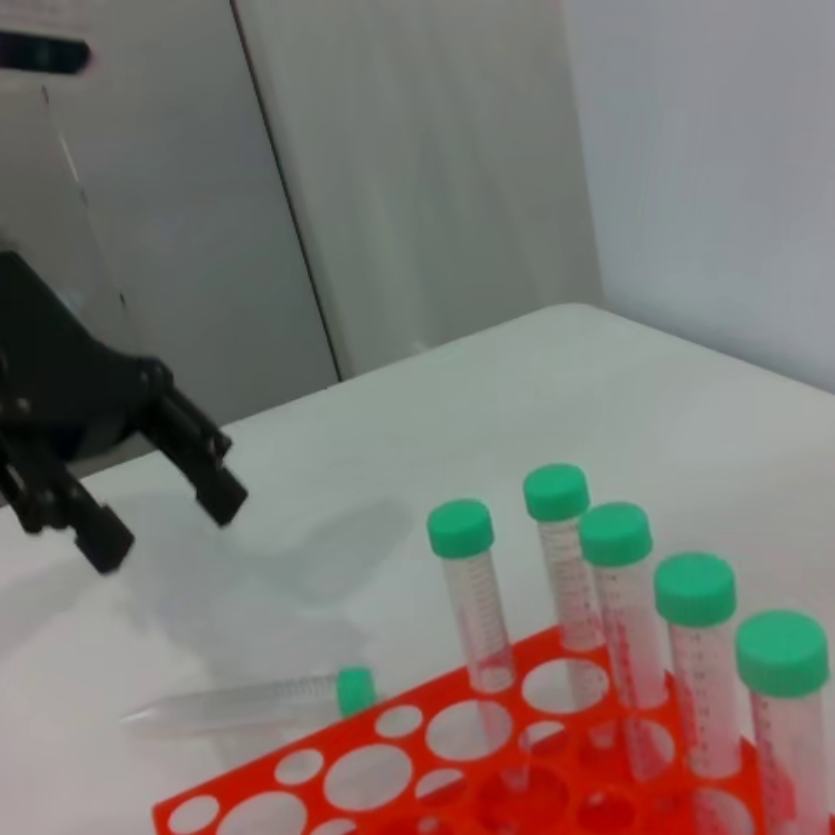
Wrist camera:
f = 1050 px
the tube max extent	116mm
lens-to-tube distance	477mm
